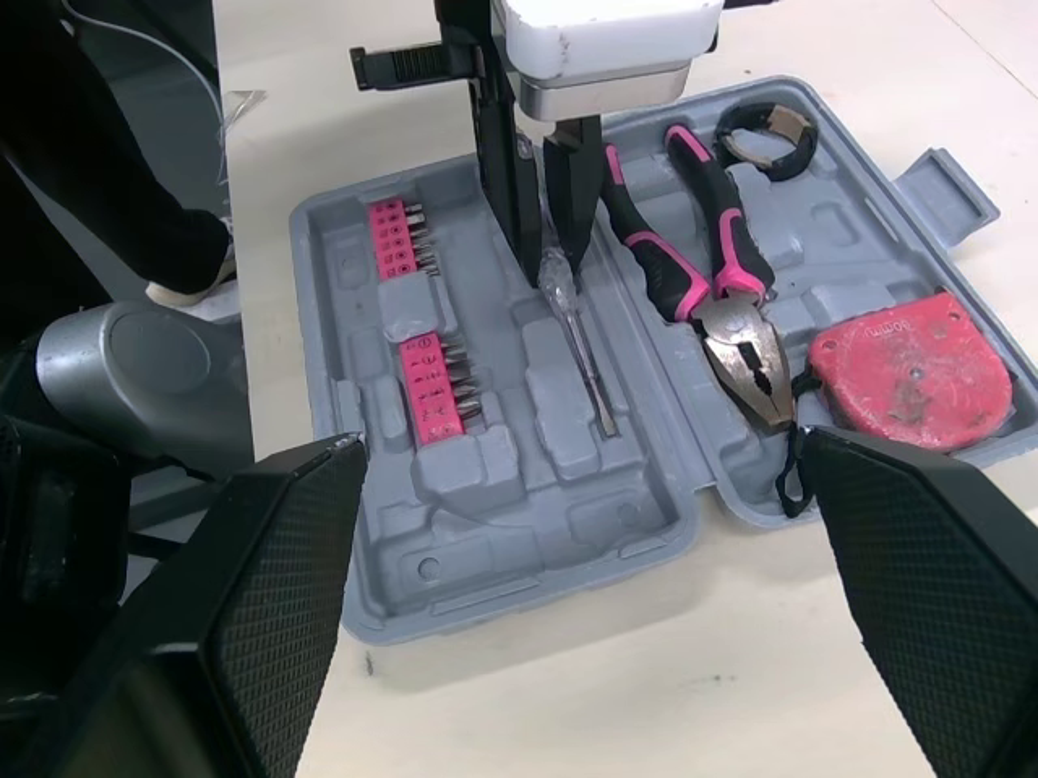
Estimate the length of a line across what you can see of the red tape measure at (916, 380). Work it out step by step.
Actual size ≈ 5.9 cm
Edges: (834, 408), (998, 353)
Size in the image = √((998 - 834)² + (408 - 353)²) = 173 px
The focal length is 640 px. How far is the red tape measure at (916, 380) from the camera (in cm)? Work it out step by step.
Depth = focal length × actual size / size in the image = 640 × 5.9 / 173 = 21.8 cm
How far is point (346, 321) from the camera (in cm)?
27.2
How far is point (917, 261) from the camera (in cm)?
25.0
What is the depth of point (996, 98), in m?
0.316
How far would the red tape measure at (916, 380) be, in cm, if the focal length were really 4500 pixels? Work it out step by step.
Depth = focal length × actual size / size in the image = 4500 × 5.9 / 173 = 153.5 cm
